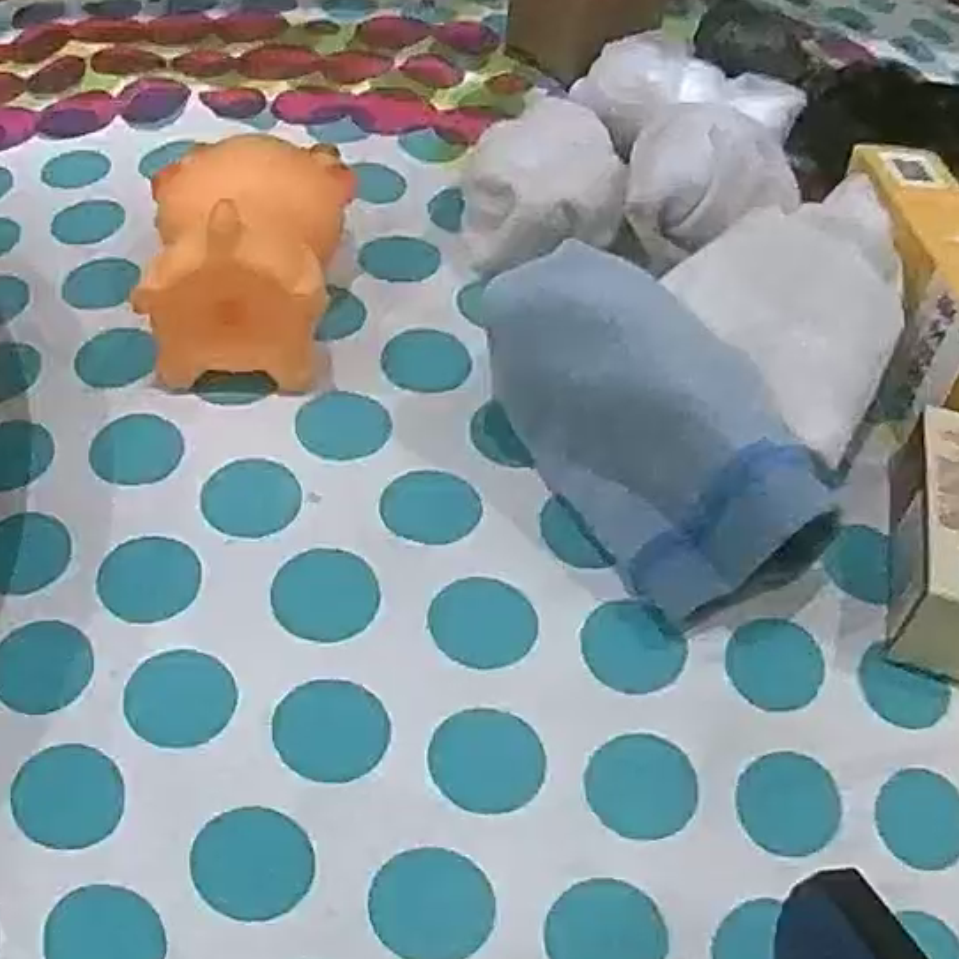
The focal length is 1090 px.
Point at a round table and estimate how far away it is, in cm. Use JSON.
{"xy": [337, 784], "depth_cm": 22.4}
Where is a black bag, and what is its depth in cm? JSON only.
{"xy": [920, 122], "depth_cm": 31.5}
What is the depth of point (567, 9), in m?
0.359
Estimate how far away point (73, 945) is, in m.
0.203
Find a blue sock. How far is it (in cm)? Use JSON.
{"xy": [666, 420], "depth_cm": 22.5}
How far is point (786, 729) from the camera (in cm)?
22.8
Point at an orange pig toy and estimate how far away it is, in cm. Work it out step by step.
Location: (250, 262)
Edges: (154, 253), (325, 282)
Span in the image = √((325 − 154)² + (282 − 253)²) = 173 px
Physical span ≈ 4.3 cm
Depth = focal length × physical span / span in the image = 1090 × 4.3 / 173 = 27.1 cm
